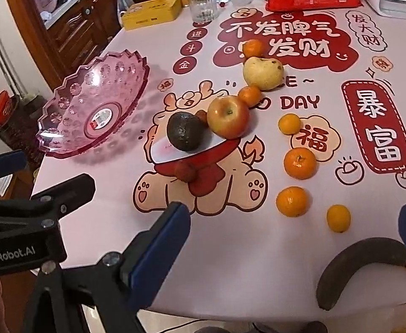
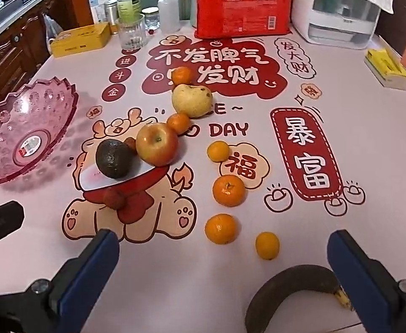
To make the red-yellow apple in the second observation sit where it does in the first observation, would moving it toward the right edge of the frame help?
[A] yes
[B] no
[A]
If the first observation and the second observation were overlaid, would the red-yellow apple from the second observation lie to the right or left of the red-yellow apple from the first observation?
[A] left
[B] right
[A]
